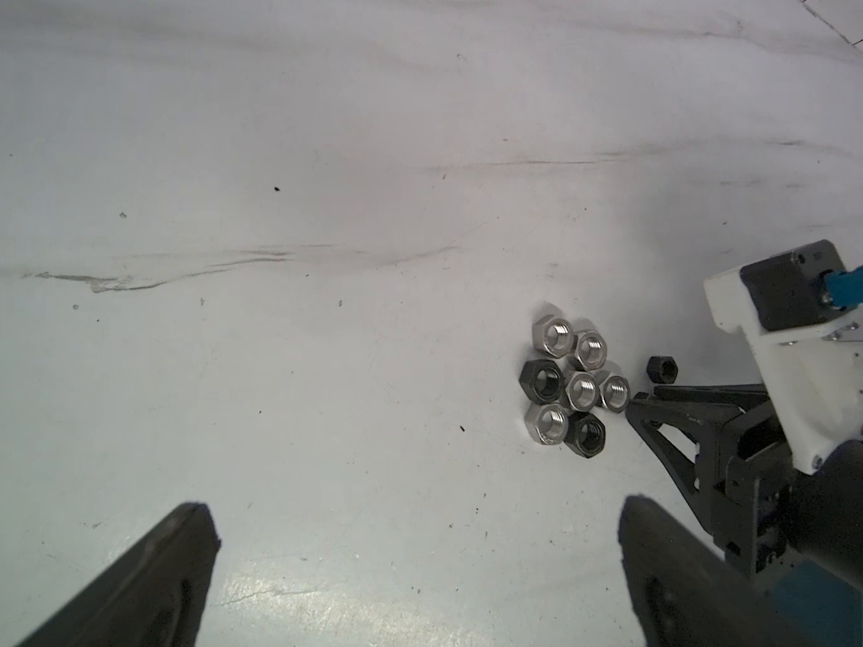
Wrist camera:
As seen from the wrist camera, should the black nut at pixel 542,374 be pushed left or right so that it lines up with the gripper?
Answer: left
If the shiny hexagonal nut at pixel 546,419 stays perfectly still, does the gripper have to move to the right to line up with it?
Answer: yes
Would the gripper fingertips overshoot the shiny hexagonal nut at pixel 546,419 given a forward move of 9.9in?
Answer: yes
